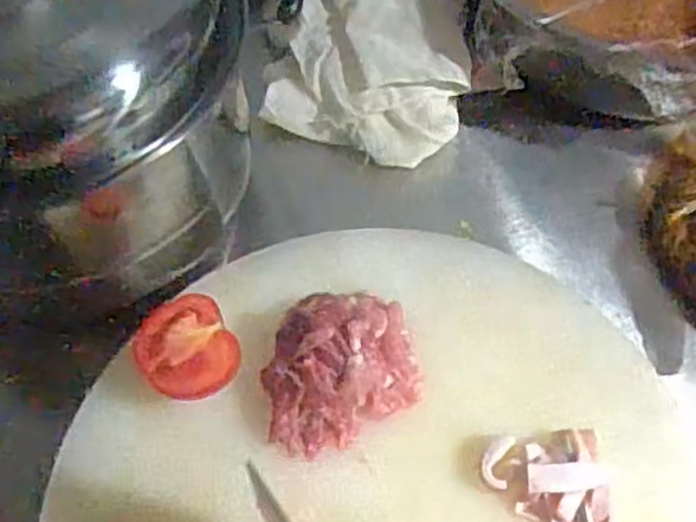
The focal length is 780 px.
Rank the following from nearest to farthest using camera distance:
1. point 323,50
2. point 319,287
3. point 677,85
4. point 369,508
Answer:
point 369,508, point 319,287, point 677,85, point 323,50

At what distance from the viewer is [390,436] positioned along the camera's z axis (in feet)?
1.664

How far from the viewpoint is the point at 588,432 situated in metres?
0.498

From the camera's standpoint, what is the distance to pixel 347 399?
0.497 m

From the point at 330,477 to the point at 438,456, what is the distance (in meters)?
0.070

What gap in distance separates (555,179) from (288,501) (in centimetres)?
40.3

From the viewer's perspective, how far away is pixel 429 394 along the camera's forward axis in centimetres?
51.8

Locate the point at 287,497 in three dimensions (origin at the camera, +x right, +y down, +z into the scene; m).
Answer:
(-0.037, 0.147, 0.485)

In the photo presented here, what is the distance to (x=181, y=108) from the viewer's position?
563 millimetres

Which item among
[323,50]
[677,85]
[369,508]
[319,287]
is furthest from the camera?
[323,50]

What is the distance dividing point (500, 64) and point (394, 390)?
1.054 ft

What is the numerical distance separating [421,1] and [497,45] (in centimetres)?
7.7

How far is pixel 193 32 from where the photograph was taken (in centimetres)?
55.3

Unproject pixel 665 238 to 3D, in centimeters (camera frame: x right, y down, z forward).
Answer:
(26.6, -1.9, 63.8)

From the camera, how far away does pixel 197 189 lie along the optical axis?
594 mm

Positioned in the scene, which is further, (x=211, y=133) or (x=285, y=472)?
(x=211, y=133)

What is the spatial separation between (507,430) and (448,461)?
0.144ft

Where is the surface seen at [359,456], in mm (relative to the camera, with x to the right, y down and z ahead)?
(7, 126, 502)

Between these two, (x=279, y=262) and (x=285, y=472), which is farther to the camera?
(x=279, y=262)

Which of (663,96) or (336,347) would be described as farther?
(663,96)

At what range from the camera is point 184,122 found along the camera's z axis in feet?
1.857

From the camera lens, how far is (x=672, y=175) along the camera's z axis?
2.163 feet
